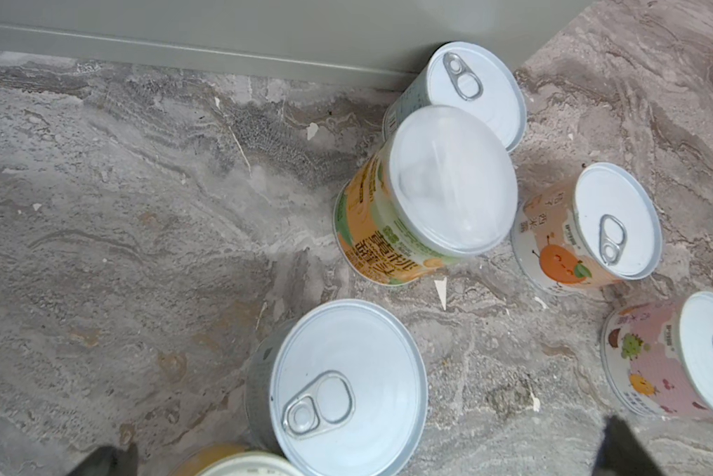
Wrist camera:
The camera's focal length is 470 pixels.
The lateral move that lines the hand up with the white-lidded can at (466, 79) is 0.073 metres right.
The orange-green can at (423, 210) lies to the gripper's right.
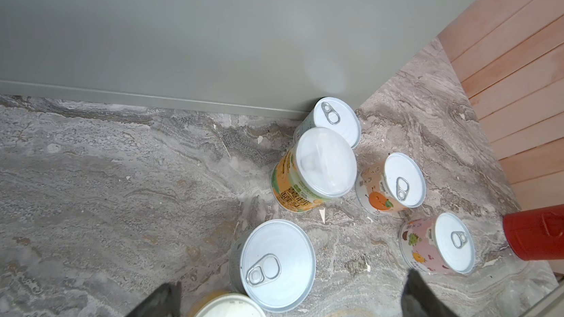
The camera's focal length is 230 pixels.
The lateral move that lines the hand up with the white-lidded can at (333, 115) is 0.066 metres right.
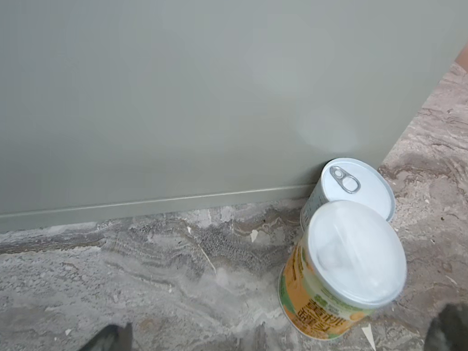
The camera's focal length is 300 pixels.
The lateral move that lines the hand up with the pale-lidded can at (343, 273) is 0.049 metres right.
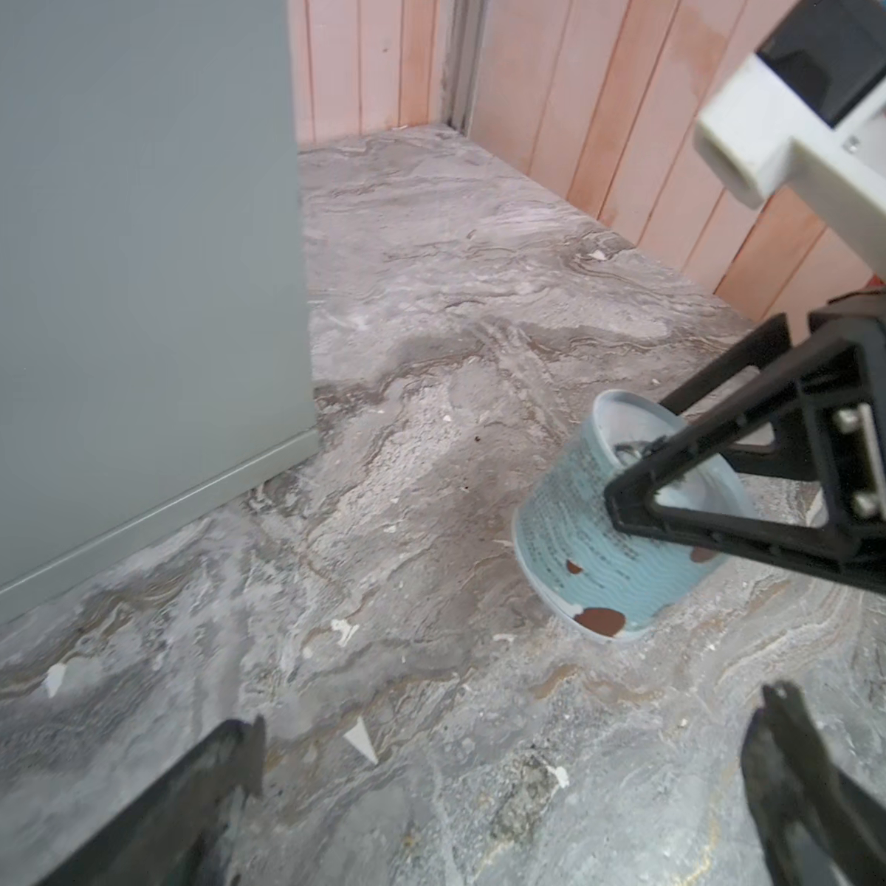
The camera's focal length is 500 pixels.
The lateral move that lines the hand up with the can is 0.041 metres right.
